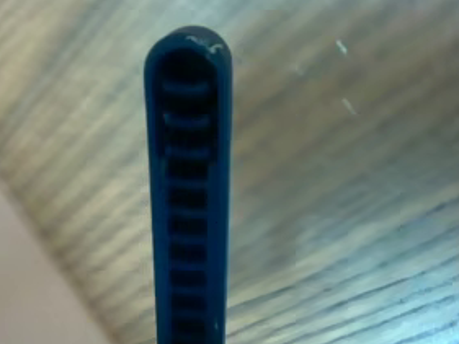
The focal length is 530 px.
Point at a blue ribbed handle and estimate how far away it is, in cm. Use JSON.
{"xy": [188, 57], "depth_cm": 6.2}
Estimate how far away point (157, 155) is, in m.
0.07
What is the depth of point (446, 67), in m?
0.15
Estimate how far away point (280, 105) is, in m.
0.17
